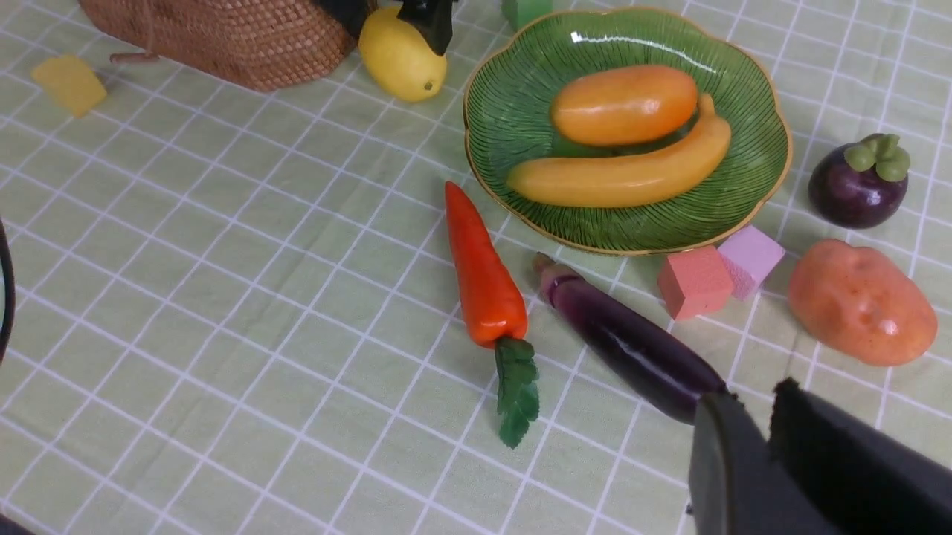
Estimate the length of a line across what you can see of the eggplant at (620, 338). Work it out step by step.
Actual size ≈ 3.9 cm
Opposite edges: (604, 361), (639, 314)
Apparent size = √((639 − 604)² + (361 − 314)²) = 59 px
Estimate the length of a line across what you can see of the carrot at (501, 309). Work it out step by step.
Actual size ≈ 4.2 cm
Opposite edges: (463, 319), (524, 304)
Apparent size = √((524 − 463)² + (319 − 304)²) = 63 px
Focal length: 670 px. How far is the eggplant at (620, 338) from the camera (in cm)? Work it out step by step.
Depth = focal length × actual size ÷ apparent size = 670 × 3.9 ÷ 59 = 44.3 cm
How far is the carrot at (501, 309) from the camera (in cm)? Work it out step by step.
Depth = focal length × actual size ÷ apparent size = 670 × 4.2 ÷ 63 = 44.7 cm
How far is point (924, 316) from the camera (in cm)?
42.4
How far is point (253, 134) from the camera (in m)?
0.57
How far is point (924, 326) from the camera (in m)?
0.42
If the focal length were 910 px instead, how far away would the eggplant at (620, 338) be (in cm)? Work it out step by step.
Depth = focal length × actual size ÷ apparent size = 910 × 3.9 ÷ 59 = 60.2 cm
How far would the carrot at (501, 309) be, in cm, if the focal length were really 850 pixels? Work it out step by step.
Depth = focal length × actual size ÷ apparent size = 850 × 4.2 ÷ 63 = 56.7 cm
